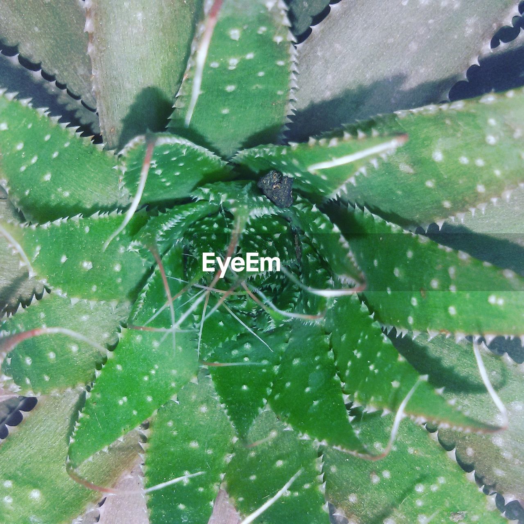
1. Can you tell how far the green succulent leaf at column 136, row 372 is from the camera?
It's about 11.6 cm away.
2. Can you tell how far the small black debris on leaf at column 277, row 188 is from the camera?
It's about 11.5 cm away.
3. Can you tell how far the spot at pixel column 253, row 254 is from the camera?
It's about 11.1 cm away.
